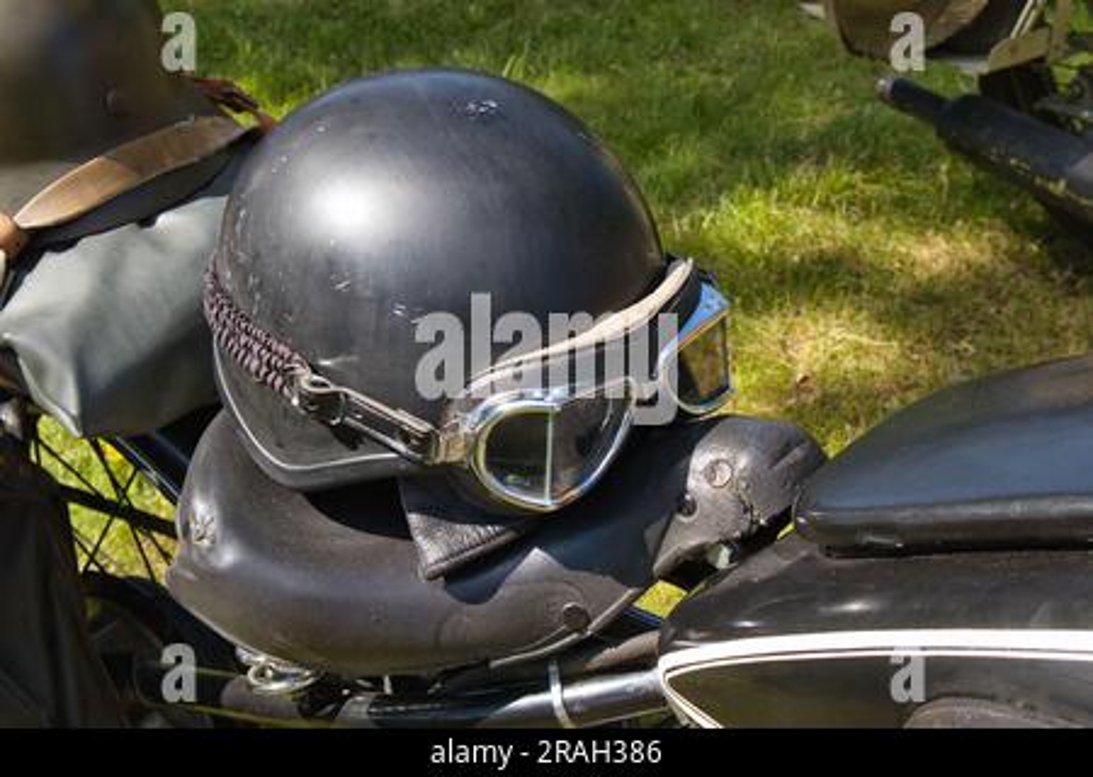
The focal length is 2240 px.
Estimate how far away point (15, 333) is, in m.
1.258
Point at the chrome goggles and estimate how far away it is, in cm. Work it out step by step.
Pixel: (557, 411)
Opposite edges: (309, 416), (727, 348)
Size in pixels = √((727 - 309)² + (416 - 348)²) = 423 px
Real size ≈ 21.7 cm
Distance from the camera = focal length · real size / size in pixels = 2240 · 21.7 / 423 = 114.9 cm
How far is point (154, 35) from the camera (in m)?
1.368
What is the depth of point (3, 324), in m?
1.263
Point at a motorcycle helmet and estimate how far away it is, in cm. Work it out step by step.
Pixel: (450, 265)
Opposite edges: (217, 251), (722, 343)
Size in pixels = √((722 - 217)² + (343 - 251)²) = 513 px
Real size ≈ 26.5 cm
Distance from the camera = focal length · real size / size in pixels = 2240 · 26.5 / 513 = 115.7 cm
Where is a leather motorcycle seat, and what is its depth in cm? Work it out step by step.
Pixel: (372, 566)
Opposite edges: (168, 576), (654, 557)
Size in pixels = √((654 - 168)² + (576 - 557)²) = 486 px
Real size ≈ 25.9 cm
Distance from the camera = focal length · real size / size in pixels = 2240 · 25.9 / 486 = 119.4 cm
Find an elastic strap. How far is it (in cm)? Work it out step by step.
Pixel: (248, 341)
Opposite edges: (205, 275), (290, 399)
Size in pixels = √((290 - 205)² + (399 - 275)²) = 150 px
Real size ≈ 7.9 cm
Distance from the camera = focal length · real size / size in pixels = 2240 · 7.9 / 150 = 118.0 cm
